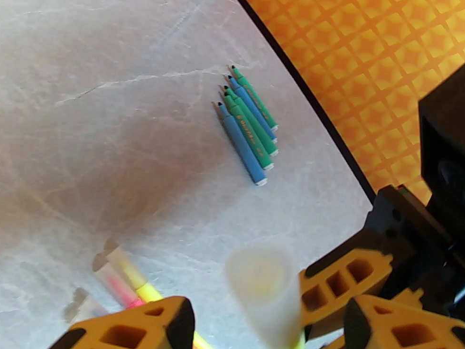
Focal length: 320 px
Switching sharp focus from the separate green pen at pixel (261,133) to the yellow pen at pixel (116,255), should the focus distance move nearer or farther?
nearer

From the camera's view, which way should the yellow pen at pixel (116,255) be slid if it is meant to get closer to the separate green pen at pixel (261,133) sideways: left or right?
right

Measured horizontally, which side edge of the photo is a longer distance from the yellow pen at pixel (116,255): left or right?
right

